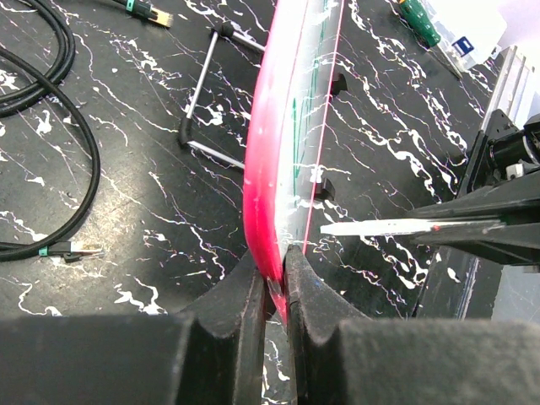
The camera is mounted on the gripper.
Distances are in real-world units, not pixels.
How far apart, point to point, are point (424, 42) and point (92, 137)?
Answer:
Somewhere around 20.3 inches.
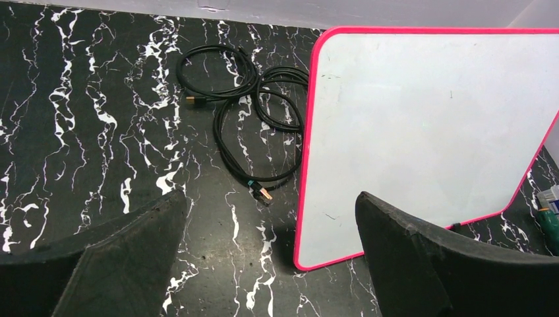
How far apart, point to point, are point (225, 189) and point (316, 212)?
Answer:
Somewhere around 5.9 inches.
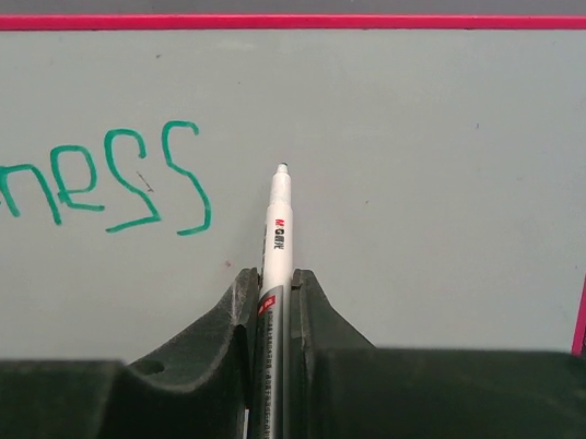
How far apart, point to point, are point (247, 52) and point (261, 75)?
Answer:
Somewhere around 0.4 inches.
